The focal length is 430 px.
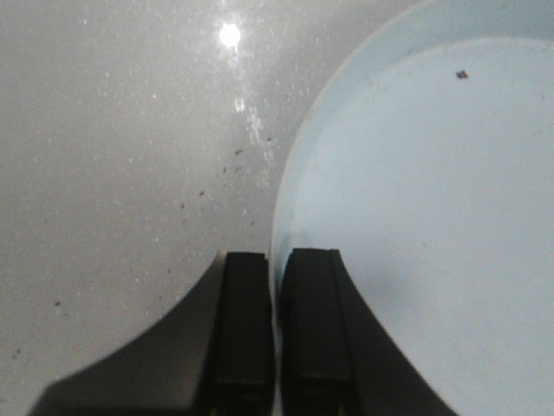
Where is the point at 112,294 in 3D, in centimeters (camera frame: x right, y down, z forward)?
(-5.0, 2.6, 13.5)

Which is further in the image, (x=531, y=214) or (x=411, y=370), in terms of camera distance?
(x=531, y=214)

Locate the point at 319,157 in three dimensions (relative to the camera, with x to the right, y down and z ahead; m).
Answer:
(0.014, -0.017, 0.142)

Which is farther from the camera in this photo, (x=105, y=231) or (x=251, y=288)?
(x=105, y=231)

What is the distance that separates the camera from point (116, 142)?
140mm

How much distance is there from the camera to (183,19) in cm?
14.6

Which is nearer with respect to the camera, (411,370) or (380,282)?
(411,370)

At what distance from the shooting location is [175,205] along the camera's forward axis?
0.457 ft

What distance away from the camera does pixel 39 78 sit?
13.9 centimetres

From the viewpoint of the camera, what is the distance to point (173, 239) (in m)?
0.138

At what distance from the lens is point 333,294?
0.096 meters

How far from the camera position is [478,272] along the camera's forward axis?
14.4cm

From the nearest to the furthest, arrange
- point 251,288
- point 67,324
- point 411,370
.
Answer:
point 411,370, point 251,288, point 67,324

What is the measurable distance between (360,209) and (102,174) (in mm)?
84

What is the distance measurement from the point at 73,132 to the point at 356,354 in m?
0.111

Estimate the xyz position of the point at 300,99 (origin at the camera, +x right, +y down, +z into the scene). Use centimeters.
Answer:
(0.8, -3.7, 14.7)

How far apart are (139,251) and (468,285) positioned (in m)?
0.106

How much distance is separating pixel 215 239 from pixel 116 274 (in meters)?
0.032

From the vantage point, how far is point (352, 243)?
141 millimetres

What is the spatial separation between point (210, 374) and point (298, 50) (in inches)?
4.42

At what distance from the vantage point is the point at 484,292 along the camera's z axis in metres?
0.144

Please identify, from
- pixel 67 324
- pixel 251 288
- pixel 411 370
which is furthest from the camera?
pixel 67 324

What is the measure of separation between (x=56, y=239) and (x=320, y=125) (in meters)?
0.090
